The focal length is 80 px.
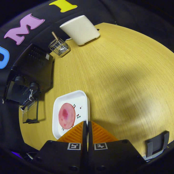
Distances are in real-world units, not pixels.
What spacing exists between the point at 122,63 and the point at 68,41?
0.454 m

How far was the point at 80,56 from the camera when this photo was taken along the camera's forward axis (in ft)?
1.010

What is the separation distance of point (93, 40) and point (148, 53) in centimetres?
25.4

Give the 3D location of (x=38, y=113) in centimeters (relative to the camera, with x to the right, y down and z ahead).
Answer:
(-23.3, 14.3, 31.0)

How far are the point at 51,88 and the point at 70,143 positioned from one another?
298 millimetres

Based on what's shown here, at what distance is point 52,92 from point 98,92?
201mm

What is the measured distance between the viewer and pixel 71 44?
1.356 ft

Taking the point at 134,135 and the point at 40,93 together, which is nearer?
the point at 134,135

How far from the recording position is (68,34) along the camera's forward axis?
25.9cm

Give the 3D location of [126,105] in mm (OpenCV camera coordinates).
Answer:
(86, 45, 154)

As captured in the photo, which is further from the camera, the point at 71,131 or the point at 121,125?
the point at 121,125

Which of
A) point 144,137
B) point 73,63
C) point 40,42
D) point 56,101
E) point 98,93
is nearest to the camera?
point 144,137

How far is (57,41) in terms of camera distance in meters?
0.351

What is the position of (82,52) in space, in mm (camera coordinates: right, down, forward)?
(-19, -173, 314)

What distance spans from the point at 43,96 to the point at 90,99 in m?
0.250

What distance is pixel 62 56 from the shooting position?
392 millimetres

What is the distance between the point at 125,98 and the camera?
0.162m

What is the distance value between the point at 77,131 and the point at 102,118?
8.1 centimetres

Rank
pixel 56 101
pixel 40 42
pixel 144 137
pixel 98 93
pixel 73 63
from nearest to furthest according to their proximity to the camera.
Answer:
1. pixel 144 137
2. pixel 98 93
3. pixel 56 101
4. pixel 73 63
5. pixel 40 42

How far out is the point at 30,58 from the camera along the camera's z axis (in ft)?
0.805

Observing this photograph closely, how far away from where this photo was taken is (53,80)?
1.102ft

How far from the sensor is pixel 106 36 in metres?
0.287

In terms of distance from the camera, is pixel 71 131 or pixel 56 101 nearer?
pixel 71 131
